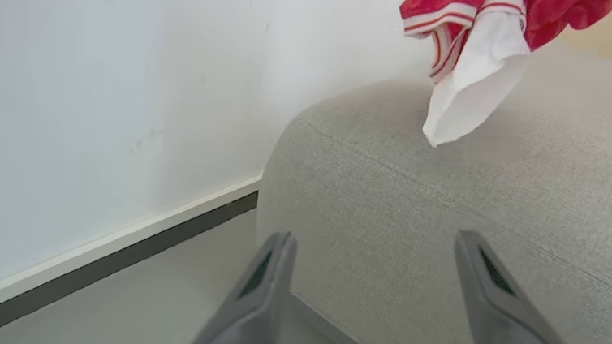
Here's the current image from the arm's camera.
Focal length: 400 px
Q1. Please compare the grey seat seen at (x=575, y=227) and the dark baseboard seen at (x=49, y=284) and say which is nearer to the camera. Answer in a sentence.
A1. The closer one is the grey seat.

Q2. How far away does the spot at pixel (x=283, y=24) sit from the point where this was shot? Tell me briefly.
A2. 71.2 cm.

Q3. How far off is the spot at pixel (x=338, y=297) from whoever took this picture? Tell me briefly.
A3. Close to 45.8 cm.

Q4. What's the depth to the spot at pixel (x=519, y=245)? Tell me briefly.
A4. Estimated at 32.3 cm.

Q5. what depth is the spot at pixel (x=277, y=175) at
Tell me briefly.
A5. Depth: 48.6 cm.

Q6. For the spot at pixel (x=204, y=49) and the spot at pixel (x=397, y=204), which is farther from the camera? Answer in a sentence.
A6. It's the spot at pixel (x=204, y=49).

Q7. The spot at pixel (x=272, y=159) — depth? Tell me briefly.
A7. 50.0 cm.

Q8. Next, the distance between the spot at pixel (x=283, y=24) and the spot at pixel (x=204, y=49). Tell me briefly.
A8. roughly 15.6 cm

